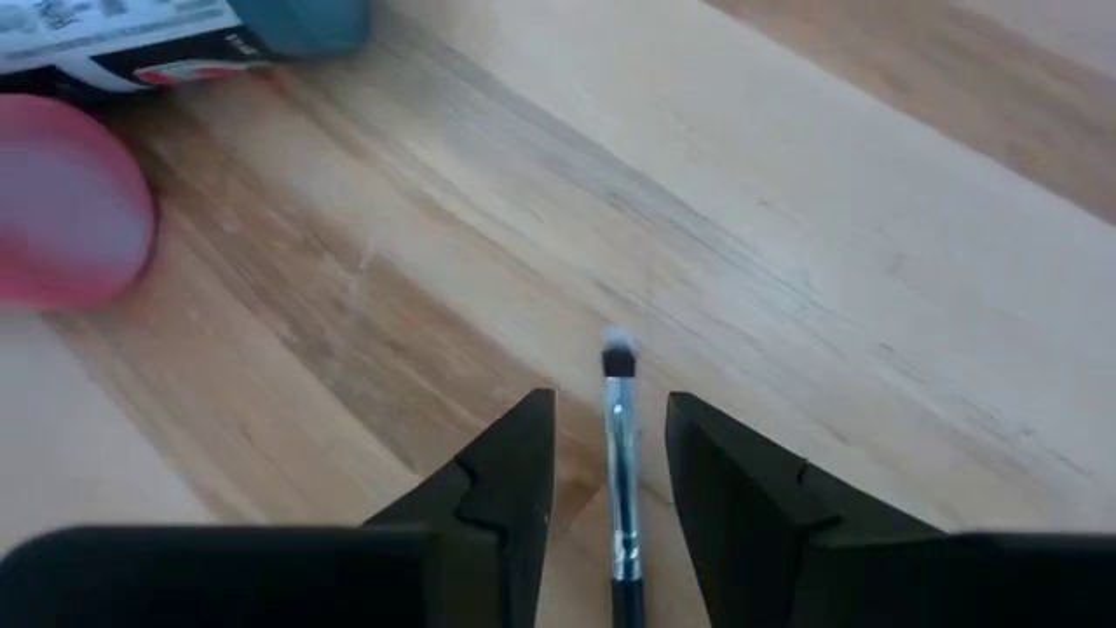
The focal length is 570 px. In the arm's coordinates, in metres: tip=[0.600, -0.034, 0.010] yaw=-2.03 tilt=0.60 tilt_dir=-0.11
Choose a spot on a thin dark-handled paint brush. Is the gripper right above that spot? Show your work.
Thin dark-handled paint brush: at (618, 435)
Going straight down, the gripper lands at: (623, 415)
Error right in the picture ≈ -0.001 m
Error up in the picture ≈ -0.004 m
Picture right, in the arm's axes = (cos(yaw), sin(yaw)) = (cos(-2.03), sin(-2.03)) = (-0.443, -0.896)
Picture up, in the arm's axes = (-sin(yaw), cos(yaw)) = (0.896, -0.443)
Move = error right × picture right + error up × picture up = -0.001 × (-0.443, -0.896) + (-0.004) × (0.896, -0.443) = (-0.003, 0.003) m
Goal = tip + move = (0.600, -0.034) + (-0.003, 0.003) = (0.597, -0.031) m
Distance to move = √((-0.003)² + 0.003²) = 0.004 m
Lined up (within 0.02 m)? 0.004 < 0.02, so yes
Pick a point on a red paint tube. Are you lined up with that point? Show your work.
Red paint tube: at (63, 220)
Going straight down, the gripper lands at: (623, 415)
Error right in the picture ≈ -0.125 m
Error up in the picture ≈ 0.044 m
Picture right, in the arm's axes = (cos(yaw), sin(yaw)) = (cos(-2.03), sin(-2.03)) = (-0.443, -0.896)
Picture up, in the arm's axes = (-sin(yaw), cos(yaw)) = (0.896, -0.443)
Move = error right × picture right + error up × picture up = -0.125 × (-0.443, -0.896) + 0.044 × (0.896, -0.443) = (0.095, 0.093) m
Goal = tip + move = (0.600, -0.034) + (0.095, 0.093) = (0.695, 0.059) m
Distance to move = √(0.095² + 0.093²) = 0.133 m
Lined up (within 0.02 m)? 0.133 ≥ 0.02, so no
